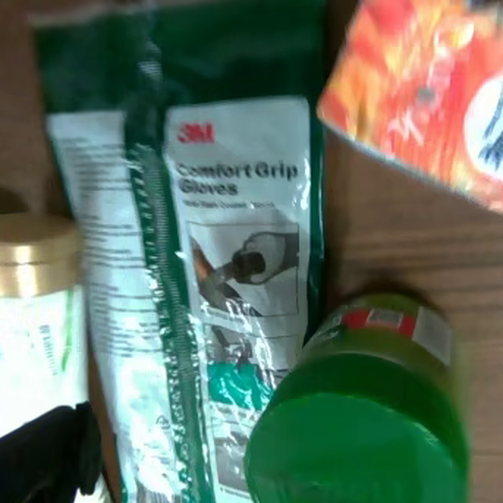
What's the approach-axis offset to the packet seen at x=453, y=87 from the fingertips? 0.092 metres.
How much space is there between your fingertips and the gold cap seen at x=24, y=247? 0.173 metres.
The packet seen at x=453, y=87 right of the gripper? Yes.
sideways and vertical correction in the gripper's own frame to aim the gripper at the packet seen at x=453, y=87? Right: 0.048 metres, up: 0.059 metres.
